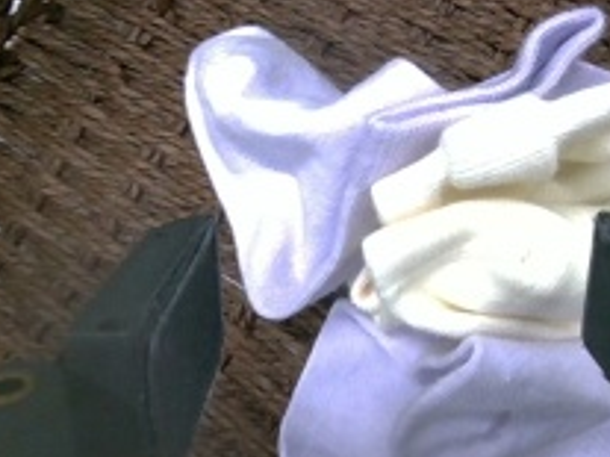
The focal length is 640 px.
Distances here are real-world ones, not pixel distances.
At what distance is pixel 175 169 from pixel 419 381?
0.315ft

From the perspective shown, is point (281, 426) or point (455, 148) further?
point (281, 426)

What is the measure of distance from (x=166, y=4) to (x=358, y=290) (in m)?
0.112

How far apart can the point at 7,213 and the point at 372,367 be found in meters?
0.123

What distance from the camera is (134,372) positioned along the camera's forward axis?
0.068 m

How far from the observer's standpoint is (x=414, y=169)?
12.6 cm

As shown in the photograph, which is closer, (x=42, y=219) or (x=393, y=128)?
(x=393, y=128)

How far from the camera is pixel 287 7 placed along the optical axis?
7.66 inches

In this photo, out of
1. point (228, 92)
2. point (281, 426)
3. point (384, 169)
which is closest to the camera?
point (384, 169)

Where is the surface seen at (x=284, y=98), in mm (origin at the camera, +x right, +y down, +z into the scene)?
(-5, -31, 152)

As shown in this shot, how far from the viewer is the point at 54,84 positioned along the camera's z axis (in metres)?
0.207

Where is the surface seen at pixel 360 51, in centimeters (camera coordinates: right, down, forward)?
(1.7, -5.2, 18.8)

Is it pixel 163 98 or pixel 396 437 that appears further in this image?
pixel 163 98

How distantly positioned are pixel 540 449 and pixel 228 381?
0.276 feet

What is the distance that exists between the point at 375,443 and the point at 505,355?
4.8 centimetres

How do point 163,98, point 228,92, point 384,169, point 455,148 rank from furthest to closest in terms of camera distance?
point 163,98 > point 228,92 > point 384,169 > point 455,148

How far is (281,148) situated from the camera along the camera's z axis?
148mm

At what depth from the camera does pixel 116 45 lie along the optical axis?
0.203m

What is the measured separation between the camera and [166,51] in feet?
0.661

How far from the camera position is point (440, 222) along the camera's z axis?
123 mm

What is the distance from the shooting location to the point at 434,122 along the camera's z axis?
11.8 cm

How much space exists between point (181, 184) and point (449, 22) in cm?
9.2

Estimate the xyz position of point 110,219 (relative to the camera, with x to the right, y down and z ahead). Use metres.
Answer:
(-0.058, -0.003, 0.195)
